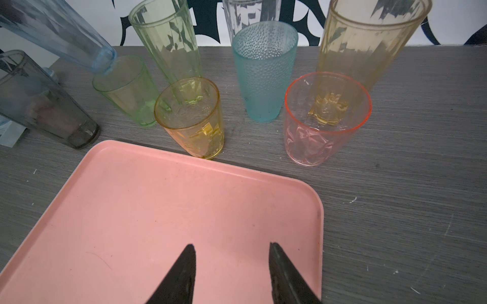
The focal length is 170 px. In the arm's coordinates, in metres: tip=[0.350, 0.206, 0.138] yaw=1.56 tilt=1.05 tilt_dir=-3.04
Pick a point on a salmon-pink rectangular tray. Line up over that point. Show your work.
Salmon-pink rectangular tray: pixel (141, 202)
Where the gripper would land: (251, 260)
Error right in the picture ~ -0.158 m
Error up in the picture ~ 0.072 m
Picture right, in the arm's axes = (cos(yaw), sin(yaw)) = (cos(1.56), sin(1.56)) = (0.011, 1.000)
Picture up, in the arm's axes = (-sin(yaw), cos(yaw)) = (-1.000, 0.011)
Move = error right * picture right + error up * picture up = -0.158 * (0.011, 1.000) + 0.072 * (-1.000, 0.011) = (-0.074, -0.157) m
Target = tip + move = (0.350, 0.206) + (-0.074, -0.157) = (0.276, 0.049) m
Length of the move = sqrt((-0.074)**2 + (-0.157)**2) = 0.174 m
Lined up to begin with (within 0.02 m)? 0.174 >= 0.02, so no
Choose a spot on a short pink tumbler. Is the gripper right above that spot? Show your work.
Short pink tumbler: pixel (313, 141)
Where the gripper would land: (251, 260)
Error right in the picture ~ 0.079 m
Error up in the picture ~ 0.098 m
Picture right, in the arm's axes = (cos(yaw), sin(yaw)) = (cos(1.56), sin(1.56)) = (0.011, 1.000)
Picture up, in the arm's axes = (-sin(yaw), cos(yaw)) = (-1.000, 0.011)
Move = error right * picture right + error up * picture up = 0.079 * (0.011, 1.000) + 0.098 * (-1.000, 0.011) = (-0.097, 0.080) m
Target = tip + move = (0.350, 0.206) + (-0.097, 0.080) = (0.253, 0.286) m
Length of the move = sqrt((-0.097)**2 + 0.080**2) = 0.126 m
Lined up (within 0.02 m)? 0.126 >= 0.02, so no
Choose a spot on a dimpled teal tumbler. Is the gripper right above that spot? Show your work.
Dimpled teal tumbler: pixel (264, 44)
Where the gripper would land: (251, 260)
Error right in the picture ~ 0.043 m
Error up in the picture ~ 0.237 m
Picture right, in the arm's axes = (cos(yaw), sin(yaw)) = (cos(1.56), sin(1.56)) = (0.011, 1.000)
Picture up, in the arm's axes = (-sin(yaw), cos(yaw)) = (-1.000, 0.011)
Move = error right * picture right + error up * picture up = 0.043 * (0.011, 1.000) + 0.237 * (-1.000, 0.011) = (-0.237, 0.046) m
Target = tip + move = (0.350, 0.206) + (-0.237, 0.046) = (0.113, 0.252) m
Length of the move = sqrt((-0.237)**2 + 0.046**2) = 0.241 m
Lined up (within 0.02 m)? 0.241 >= 0.02, so no
